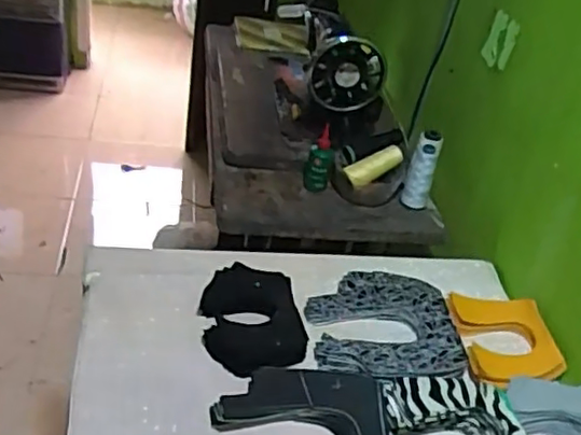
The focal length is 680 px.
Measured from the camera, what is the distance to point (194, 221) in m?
2.048

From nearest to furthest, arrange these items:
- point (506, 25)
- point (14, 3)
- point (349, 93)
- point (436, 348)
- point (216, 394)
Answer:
point (216, 394) → point (436, 348) → point (506, 25) → point (349, 93) → point (14, 3)

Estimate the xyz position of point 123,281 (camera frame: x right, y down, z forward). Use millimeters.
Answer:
(-224, 86, 900)

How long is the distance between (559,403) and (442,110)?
658 millimetres

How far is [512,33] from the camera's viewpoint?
1.063m

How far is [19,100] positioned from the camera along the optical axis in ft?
8.125

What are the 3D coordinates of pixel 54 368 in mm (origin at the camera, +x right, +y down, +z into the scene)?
(-578, 371, 1642)

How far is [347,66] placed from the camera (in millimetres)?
1167

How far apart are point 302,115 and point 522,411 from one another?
705 millimetres

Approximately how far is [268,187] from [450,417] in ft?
1.692

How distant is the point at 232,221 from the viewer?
107.6 centimetres

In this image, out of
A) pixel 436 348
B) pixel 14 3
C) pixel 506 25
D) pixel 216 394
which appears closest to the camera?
pixel 216 394

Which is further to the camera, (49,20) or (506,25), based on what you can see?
(49,20)

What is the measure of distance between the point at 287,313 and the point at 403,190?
395mm

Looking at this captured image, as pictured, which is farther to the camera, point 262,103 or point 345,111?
point 262,103

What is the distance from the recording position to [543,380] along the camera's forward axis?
0.837 meters

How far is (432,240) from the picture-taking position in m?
1.149

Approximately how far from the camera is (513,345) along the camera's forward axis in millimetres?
909

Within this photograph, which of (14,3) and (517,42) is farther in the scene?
(14,3)

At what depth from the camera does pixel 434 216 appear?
1.203 meters

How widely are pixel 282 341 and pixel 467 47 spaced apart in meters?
0.695

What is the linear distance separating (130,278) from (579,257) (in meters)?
0.594

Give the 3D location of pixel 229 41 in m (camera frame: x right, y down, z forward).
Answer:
(-0.146, -0.419, 1.605)
